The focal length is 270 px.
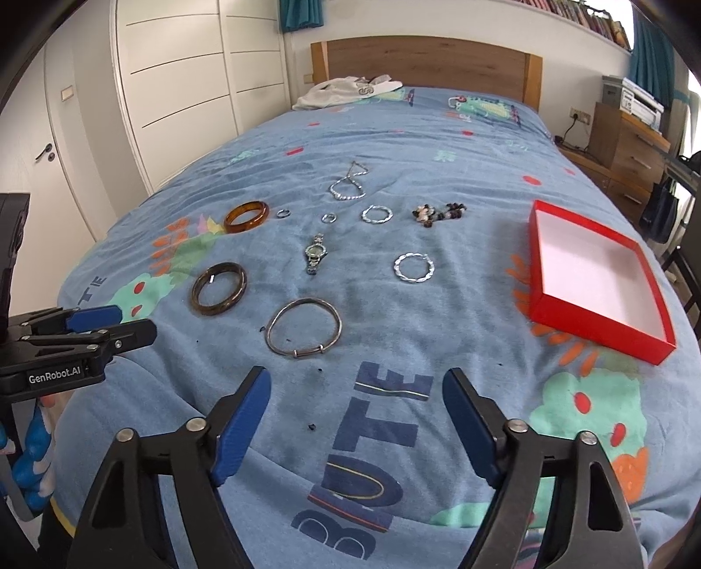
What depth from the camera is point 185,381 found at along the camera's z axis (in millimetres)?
204

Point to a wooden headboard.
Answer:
(421, 66)

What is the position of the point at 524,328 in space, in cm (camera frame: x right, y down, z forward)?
(15.6, 2.8, 21.6)

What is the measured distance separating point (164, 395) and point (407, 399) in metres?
0.214

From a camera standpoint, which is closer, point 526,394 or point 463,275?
point 526,394

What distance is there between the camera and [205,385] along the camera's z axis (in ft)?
0.659

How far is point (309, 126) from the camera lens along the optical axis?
0.805 metres

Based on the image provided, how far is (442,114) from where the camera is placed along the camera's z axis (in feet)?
3.046

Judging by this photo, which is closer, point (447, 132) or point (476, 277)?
point (476, 277)

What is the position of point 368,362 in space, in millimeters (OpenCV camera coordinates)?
(9, 51, 212)

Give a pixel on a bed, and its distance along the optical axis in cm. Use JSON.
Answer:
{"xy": [438, 144], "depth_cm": 58.6}

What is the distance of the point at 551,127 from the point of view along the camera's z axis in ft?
3.877

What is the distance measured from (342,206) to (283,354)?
0.768 ft

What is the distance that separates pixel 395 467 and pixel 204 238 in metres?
0.382

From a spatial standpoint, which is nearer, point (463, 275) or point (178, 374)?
point (178, 374)

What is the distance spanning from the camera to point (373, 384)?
0.200m

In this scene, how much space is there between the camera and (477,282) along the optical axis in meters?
0.252

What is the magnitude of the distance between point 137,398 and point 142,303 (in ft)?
0.538

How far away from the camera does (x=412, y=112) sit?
0.942 metres
